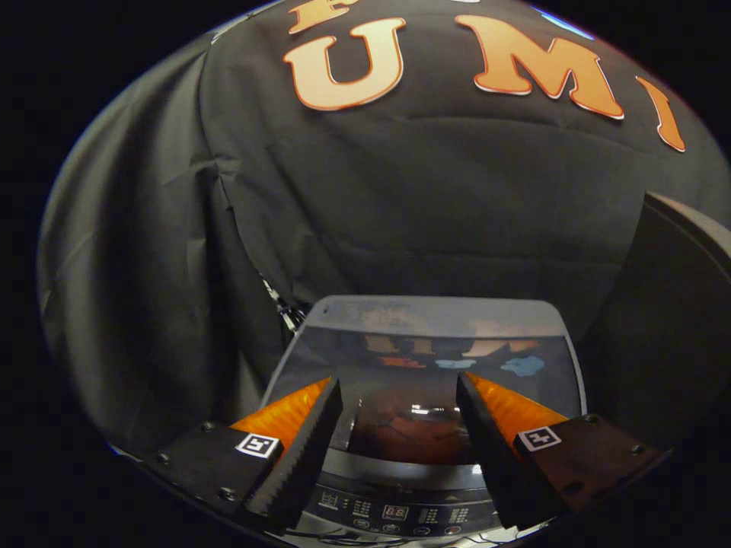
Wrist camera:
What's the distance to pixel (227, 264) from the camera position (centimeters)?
I'd estimate 66.0 cm.
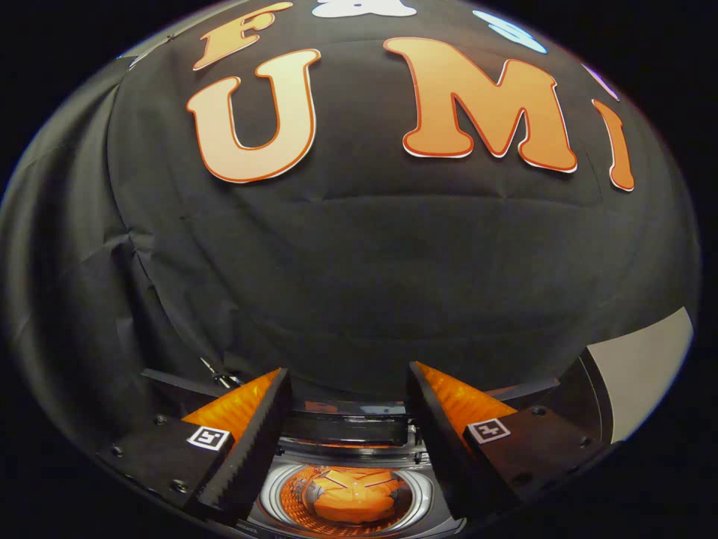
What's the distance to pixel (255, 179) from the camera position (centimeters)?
I'd estimate 40.3 cm.
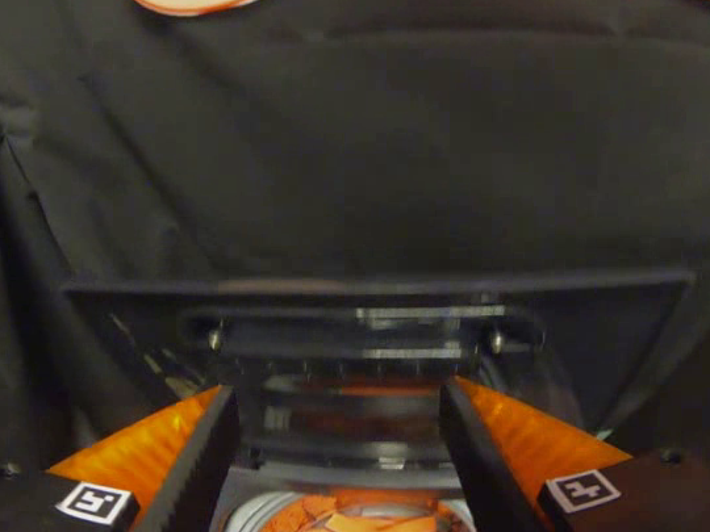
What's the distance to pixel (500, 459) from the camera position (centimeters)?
I'd estimate 9.7 cm.
